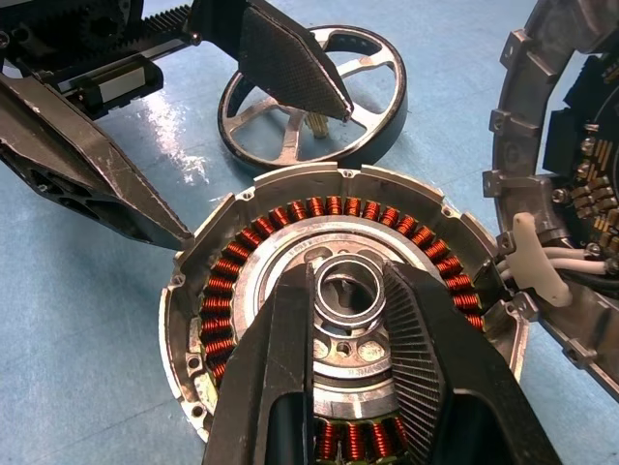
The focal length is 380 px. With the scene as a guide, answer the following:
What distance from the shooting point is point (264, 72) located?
0.465 ft

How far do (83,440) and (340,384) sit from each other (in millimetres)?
84

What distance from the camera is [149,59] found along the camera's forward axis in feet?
0.47

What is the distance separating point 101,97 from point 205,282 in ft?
0.26

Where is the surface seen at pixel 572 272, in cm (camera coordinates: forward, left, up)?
(8.4, -6.0, -0.9)

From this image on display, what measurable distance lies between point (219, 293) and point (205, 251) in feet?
0.05

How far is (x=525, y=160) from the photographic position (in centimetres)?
9.5

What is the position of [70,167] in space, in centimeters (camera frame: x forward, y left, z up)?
(9.3, 5.8, 1.6)

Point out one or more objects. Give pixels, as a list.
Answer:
- small ring (334, 313)

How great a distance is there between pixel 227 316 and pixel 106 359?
0.180 feet

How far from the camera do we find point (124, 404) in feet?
0.40

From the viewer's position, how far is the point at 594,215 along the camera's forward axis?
0.08 meters

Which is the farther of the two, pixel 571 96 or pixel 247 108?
pixel 247 108

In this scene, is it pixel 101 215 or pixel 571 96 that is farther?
pixel 101 215

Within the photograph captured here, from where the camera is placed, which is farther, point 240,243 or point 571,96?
point 240,243

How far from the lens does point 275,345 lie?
68 millimetres

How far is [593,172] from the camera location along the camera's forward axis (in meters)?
0.08

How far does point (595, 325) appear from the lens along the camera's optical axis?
7.9 centimetres
